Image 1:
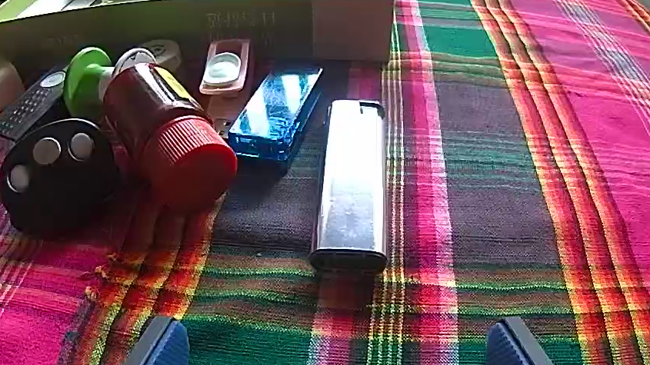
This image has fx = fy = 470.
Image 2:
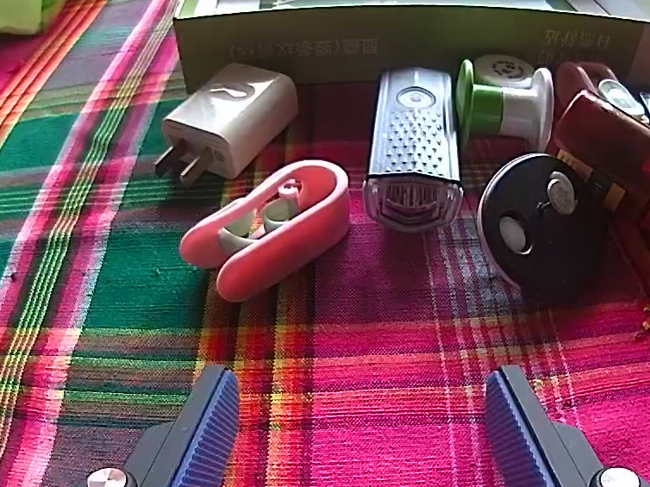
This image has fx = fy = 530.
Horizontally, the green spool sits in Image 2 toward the right.
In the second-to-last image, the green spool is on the left.
